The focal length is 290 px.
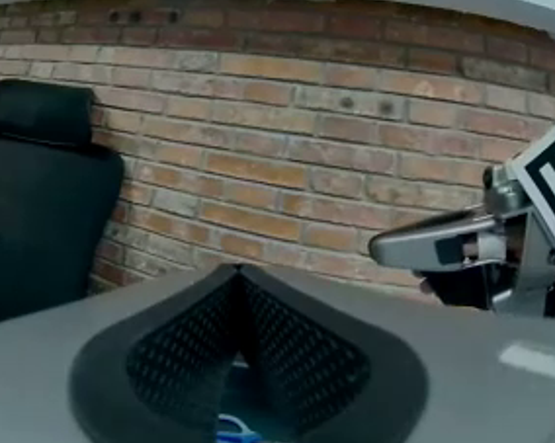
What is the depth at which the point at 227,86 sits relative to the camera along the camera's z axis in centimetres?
60.2

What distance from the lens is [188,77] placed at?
0.604 metres

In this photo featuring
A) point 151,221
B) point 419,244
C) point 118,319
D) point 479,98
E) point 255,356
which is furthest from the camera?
point 151,221

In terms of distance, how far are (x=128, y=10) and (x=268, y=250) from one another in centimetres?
71.6

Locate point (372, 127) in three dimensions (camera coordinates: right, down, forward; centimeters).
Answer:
(20.4, -18.7, 59.6)

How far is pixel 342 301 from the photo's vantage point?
0.302 feet

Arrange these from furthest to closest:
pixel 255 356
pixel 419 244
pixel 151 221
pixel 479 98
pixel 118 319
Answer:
pixel 151 221 → pixel 479 98 → pixel 419 244 → pixel 255 356 → pixel 118 319

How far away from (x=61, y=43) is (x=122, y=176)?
1.536 ft

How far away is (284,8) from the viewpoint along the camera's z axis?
1.782 ft

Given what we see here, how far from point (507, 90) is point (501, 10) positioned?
179 millimetres

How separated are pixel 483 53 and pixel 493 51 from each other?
27 millimetres

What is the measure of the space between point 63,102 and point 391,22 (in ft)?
2.630

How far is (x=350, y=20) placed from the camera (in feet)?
1.765

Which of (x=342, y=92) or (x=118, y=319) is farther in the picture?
(x=342, y=92)

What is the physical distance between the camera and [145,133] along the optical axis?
64.9 cm

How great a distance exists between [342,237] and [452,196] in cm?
25.2

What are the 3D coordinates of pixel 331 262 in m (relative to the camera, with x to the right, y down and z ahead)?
(0.117, 0.091, 0.675)

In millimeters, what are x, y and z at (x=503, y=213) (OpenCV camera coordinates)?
(172, 5, 209)

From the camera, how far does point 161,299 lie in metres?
0.086

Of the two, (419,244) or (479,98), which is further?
(479,98)

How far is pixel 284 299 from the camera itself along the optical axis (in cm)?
9.3

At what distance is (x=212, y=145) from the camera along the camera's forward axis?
63.8 centimetres

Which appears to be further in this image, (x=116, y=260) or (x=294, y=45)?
(x=116, y=260)
